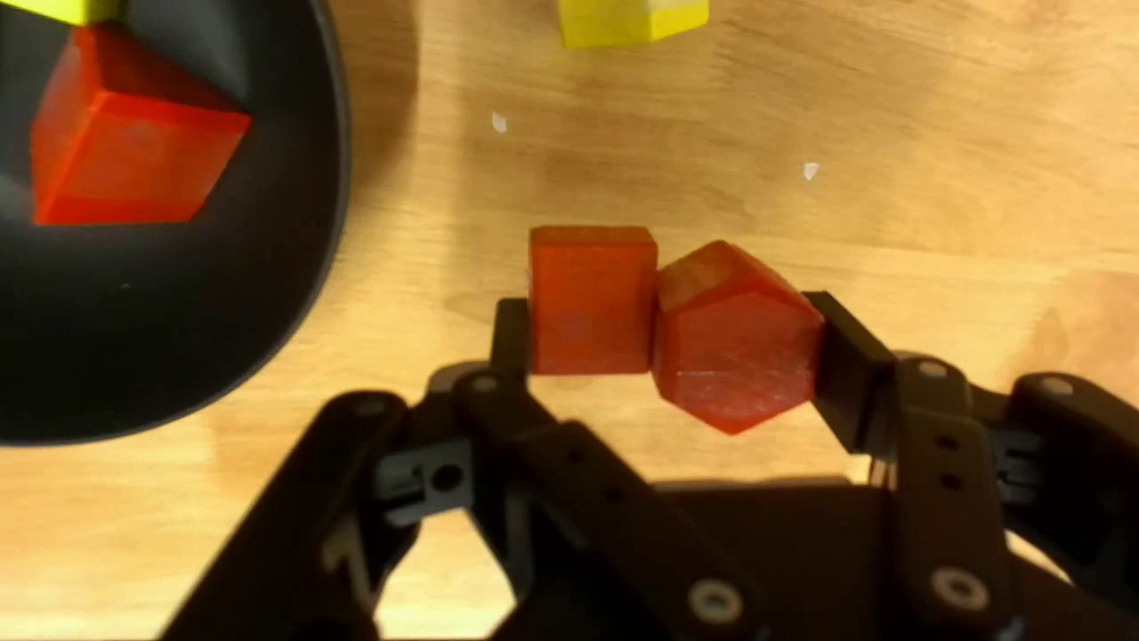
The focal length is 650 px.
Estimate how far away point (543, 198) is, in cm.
21.2
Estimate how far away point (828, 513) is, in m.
0.087
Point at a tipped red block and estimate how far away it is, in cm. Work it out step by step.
Location: (143, 152)
Opposite edges: (74, 224), (170, 62)
Apparent span = √((170 - 74)² + (224 - 62)²) = 188 px
Real span ≈ 5.1 cm
Distance from the camera = focal length × real span / apparent span = 650 × 5.1 / 188 = 17.6 cm
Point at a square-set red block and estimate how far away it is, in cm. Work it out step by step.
Location: (592, 302)
Opposite edges: (592, 373), (594, 226)
Apparent span = √((594 - 592)² + (373 - 226)²) = 147 px
Real span ≈ 3.5 cm
Distance from the camera = focal length × real span / apparent span = 650 × 3.5 / 147 = 15.5 cm
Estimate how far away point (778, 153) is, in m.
0.210
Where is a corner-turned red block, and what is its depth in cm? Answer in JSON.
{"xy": [734, 356], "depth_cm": 14.3}
